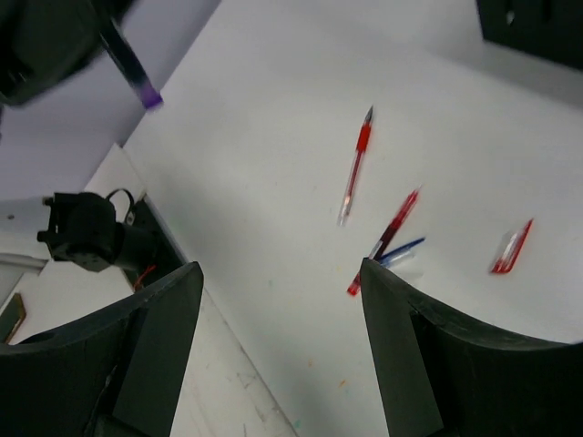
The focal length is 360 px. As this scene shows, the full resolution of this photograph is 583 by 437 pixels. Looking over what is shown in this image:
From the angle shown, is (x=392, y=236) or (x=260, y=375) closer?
(x=392, y=236)

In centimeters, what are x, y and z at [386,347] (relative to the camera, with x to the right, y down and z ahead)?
(2.8, 3.8, 10.8)

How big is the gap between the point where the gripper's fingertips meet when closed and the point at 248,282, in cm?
28.5

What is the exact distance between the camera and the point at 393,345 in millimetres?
101

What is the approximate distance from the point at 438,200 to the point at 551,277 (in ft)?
0.35

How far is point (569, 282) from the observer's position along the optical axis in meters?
0.26

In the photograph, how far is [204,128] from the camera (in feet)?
1.82

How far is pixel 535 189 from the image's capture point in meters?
0.29

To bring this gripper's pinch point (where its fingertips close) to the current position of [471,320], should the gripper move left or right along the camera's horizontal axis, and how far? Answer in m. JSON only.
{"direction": "right", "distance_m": 0.047}

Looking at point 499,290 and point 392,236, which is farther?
point 392,236

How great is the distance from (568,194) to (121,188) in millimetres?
635

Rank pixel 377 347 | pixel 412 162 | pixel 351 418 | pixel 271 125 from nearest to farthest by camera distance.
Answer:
pixel 377 347
pixel 351 418
pixel 412 162
pixel 271 125

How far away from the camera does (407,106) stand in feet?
1.22

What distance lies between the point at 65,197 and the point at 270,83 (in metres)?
0.30

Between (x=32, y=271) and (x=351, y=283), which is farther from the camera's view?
(x=32, y=271)

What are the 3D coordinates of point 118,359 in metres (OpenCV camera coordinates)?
(-0.039, 0.031, 0.079)

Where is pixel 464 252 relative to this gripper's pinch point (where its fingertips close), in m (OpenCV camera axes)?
(0.150, 0.007, 0.155)

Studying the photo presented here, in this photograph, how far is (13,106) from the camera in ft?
0.55

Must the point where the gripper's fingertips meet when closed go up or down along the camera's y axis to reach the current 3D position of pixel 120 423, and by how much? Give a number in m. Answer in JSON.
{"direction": "down", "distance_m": 0.026}

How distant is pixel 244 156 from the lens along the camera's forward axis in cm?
48.8

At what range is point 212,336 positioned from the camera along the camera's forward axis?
432 millimetres

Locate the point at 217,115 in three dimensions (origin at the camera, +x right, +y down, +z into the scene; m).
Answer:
(-0.116, -0.162, 0.547)

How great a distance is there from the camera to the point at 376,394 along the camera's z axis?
0.31 m

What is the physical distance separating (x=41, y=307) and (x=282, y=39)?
0.67 m

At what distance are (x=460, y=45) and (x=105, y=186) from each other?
24.81 inches

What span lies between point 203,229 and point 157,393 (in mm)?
404

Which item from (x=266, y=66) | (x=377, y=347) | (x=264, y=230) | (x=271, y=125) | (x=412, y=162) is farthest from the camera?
(x=266, y=66)
